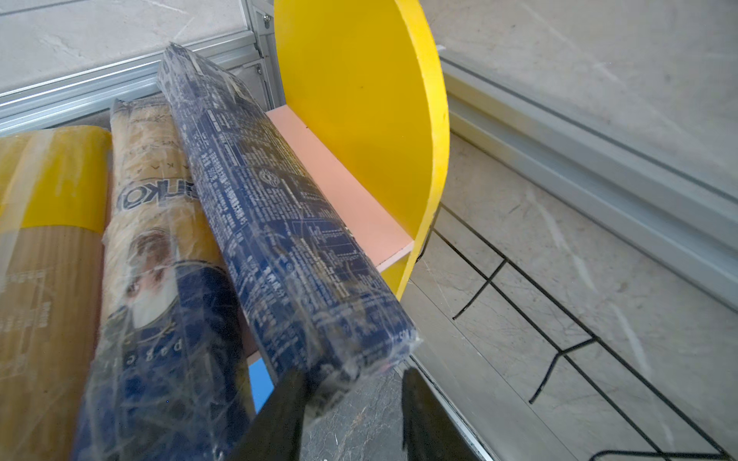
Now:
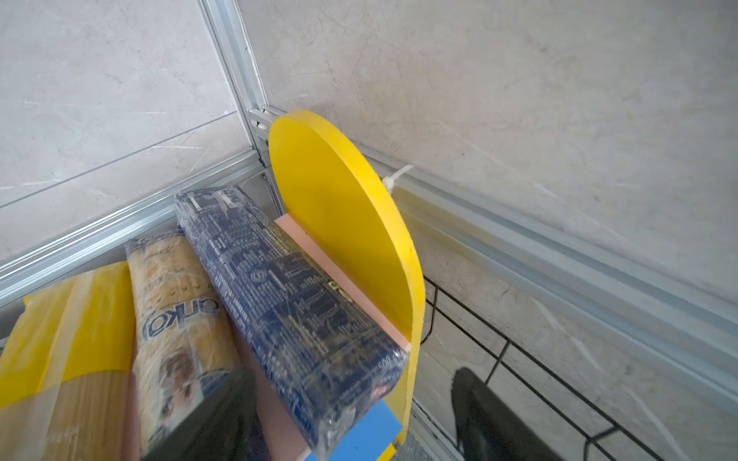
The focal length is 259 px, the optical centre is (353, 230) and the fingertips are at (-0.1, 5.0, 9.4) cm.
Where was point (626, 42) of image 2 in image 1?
out of view
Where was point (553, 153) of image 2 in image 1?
[636, 13]
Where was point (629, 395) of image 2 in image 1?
[613, 312]
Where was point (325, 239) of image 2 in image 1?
[332, 131]
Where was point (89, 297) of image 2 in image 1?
[50, 153]
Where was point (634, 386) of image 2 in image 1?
[622, 303]
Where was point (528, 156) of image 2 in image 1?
[600, 22]
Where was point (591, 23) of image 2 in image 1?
out of view
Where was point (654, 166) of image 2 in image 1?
out of view
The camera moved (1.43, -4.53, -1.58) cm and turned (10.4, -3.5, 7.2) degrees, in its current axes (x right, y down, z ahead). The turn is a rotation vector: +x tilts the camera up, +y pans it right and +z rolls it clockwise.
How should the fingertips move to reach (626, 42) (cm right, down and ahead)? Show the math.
Match in image 1: out of view, so can't triangulate
Estimated depth ~ 10.3 cm
Right of the camera ~ 10.9 cm
Down from the camera ~ -7.0 cm
Offset = (right, down, depth) - fingertips = (10.9, -7.0, 10.3) - (-0.1, 5.0, 9.4) = (11.0, -12.0, 0.9) cm
Would closing now pinch that exact spot? no
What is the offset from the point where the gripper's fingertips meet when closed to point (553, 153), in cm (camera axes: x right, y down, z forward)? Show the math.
Match in image 1: (636, 13)
Lens distortion: small
Without the rotation = (636, 13) rotated by (-10.4, 3.5, -7.2) degrees = (605, 42)
Parallax in y = 42 - 153 = -111 px
Pixels from centre = 42 - 230 = -188 px
Depth = (focal length * move down - pixels from centre * move ahead) / parallax = (259 * (-4.53) - (-188) * (-1.58)) / (-111) = (-1173.27 - 297.04) / (-111) = -1470.31 / (-111) = 13.2 cm
Right of the camera ~ 10.2 cm
Down from the camera ~ -3.7 cm
Offset = (right, down, depth) - fingertips = (10.2, -3.7, 13.2) - (-0.1, 5.0, 9.4) = (10.3, -8.7, 3.8) cm
Would closing now pinch that exact spot? no
